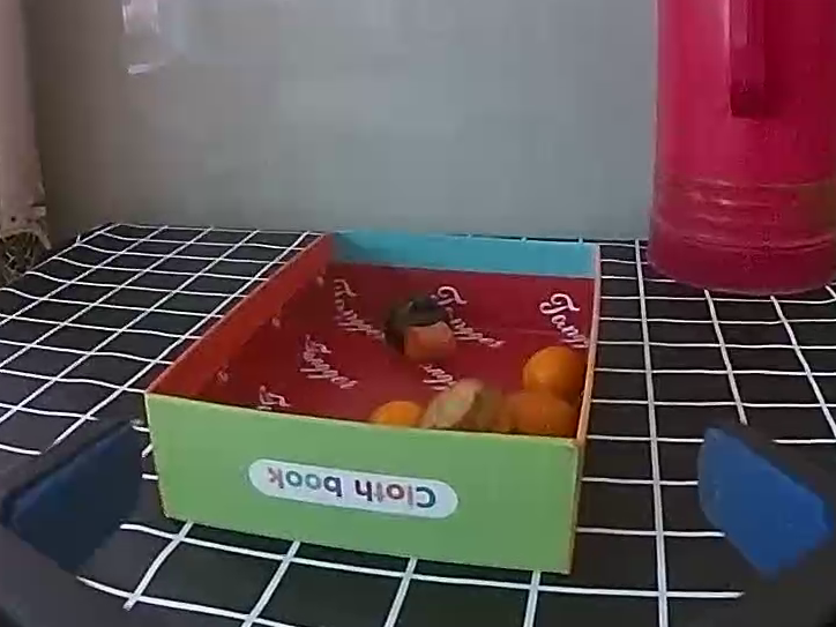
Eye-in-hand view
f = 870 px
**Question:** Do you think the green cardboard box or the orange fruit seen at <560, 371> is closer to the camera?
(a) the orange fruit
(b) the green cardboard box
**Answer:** b

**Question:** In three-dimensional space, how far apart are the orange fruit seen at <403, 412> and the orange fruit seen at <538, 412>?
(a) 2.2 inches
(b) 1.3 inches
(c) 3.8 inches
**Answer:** a

